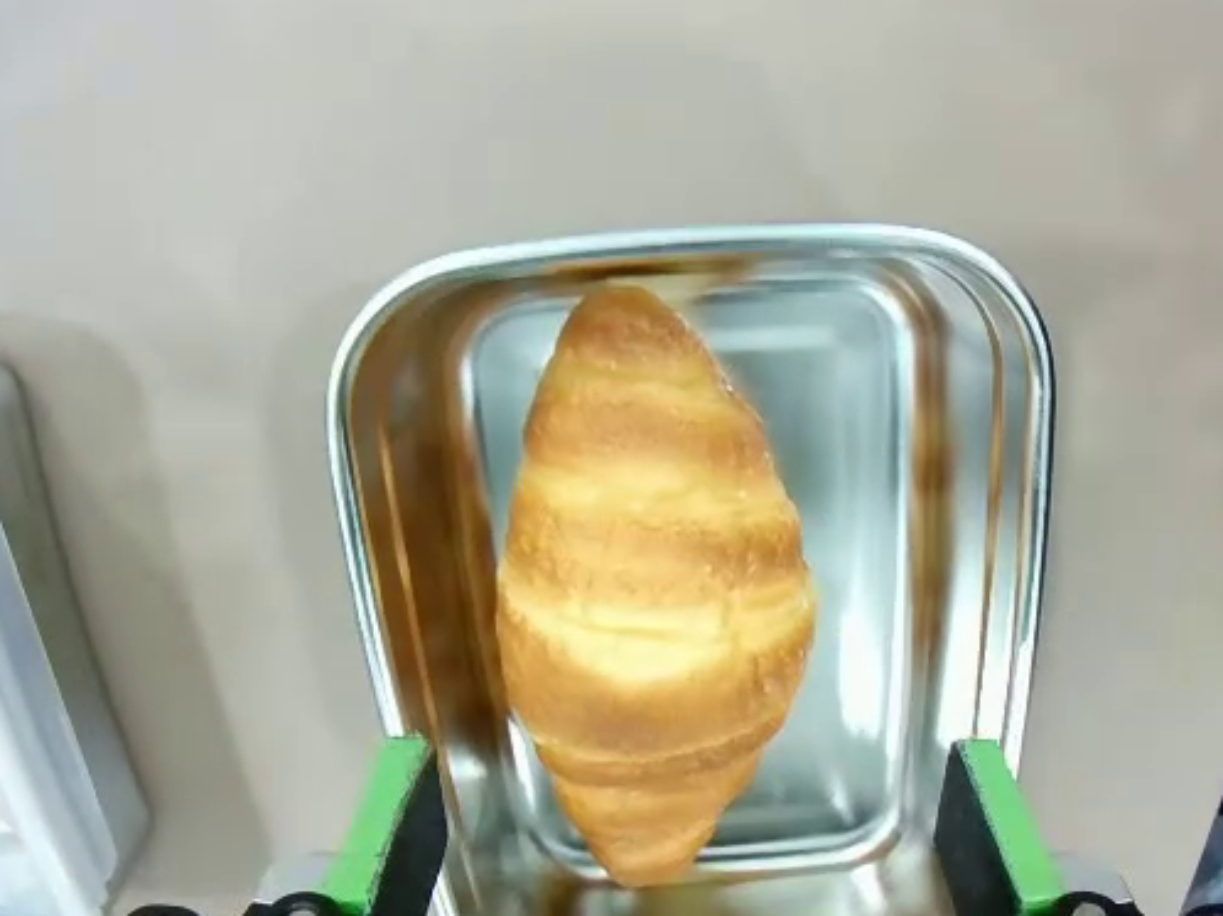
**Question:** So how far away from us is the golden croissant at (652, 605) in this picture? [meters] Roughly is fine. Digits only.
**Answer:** 0.16

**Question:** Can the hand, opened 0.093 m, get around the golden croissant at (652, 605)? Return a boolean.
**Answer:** True

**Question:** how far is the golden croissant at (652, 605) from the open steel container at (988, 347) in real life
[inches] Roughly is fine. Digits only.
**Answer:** 3

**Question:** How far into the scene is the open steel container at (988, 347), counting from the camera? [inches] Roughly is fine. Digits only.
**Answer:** 6

